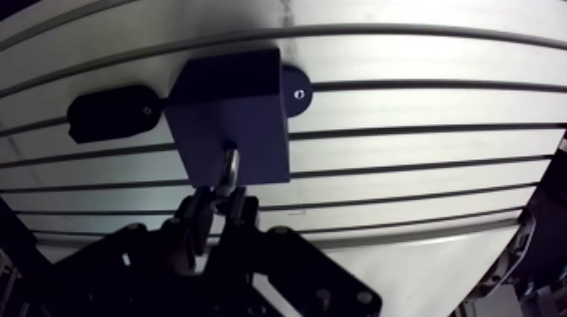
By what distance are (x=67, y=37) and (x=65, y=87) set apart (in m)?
0.054

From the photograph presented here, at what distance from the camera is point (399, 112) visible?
273mm

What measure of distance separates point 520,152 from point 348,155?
214 mm

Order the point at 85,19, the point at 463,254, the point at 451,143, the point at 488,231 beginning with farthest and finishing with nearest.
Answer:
1. the point at 463,254
2. the point at 488,231
3. the point at 451,143
4. the point at 85,19

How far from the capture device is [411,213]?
374 millimetres

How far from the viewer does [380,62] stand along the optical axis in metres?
0.240

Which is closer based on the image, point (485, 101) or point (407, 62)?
point (407, 62)

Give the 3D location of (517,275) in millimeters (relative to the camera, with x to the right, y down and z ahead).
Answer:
(2592, 1180, 2679)

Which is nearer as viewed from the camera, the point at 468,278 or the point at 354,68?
the point at 354,68

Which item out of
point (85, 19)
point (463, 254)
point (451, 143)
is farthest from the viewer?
point (463, 254)

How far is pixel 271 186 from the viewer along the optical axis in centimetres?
34.1

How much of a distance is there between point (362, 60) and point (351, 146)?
3.52 inches

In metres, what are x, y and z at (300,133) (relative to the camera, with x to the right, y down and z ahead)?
(0.019, -0.031, 0.298)

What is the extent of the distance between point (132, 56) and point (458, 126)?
0.311 metres

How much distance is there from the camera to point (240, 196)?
0.163m

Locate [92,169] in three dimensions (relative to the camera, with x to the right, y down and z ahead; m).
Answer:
(-0.215, 0.002, 0.325)

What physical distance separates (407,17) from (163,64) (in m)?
0.197

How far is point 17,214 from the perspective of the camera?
1.313ft

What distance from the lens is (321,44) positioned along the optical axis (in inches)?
9.12

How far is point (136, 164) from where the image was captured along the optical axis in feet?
1.053

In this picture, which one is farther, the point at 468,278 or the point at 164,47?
the point at 468,278

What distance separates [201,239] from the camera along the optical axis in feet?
0.486

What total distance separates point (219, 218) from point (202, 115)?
21.0 centimetres
